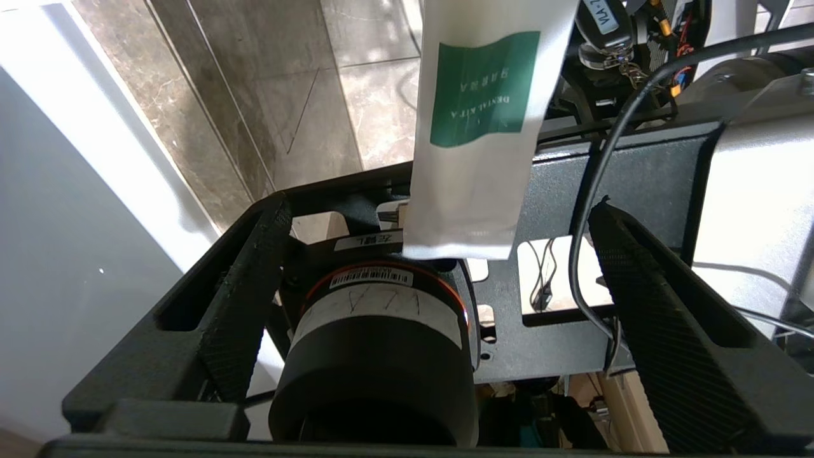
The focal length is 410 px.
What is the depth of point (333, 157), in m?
0.913
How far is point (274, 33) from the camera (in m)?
0.620
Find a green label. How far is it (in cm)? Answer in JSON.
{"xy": [484, 74], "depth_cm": 10.3}
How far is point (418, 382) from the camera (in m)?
0.148
